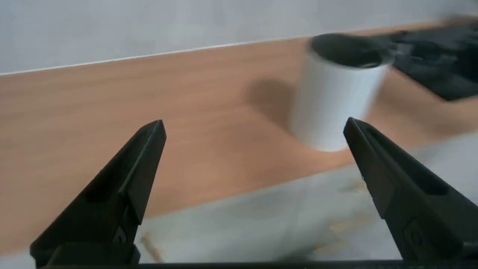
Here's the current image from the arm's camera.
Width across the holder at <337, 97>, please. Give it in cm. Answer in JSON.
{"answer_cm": 13.2}
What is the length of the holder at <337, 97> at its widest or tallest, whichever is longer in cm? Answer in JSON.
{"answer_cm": 23.9}
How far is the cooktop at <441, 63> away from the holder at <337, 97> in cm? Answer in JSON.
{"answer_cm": 72.1}
